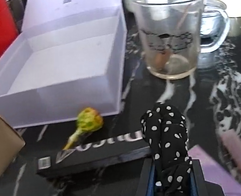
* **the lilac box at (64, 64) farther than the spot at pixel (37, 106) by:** 11.6 cm.
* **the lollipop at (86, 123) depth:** 23.4 cm.
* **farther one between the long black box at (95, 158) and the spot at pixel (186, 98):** The spot at pixel (186, 98).
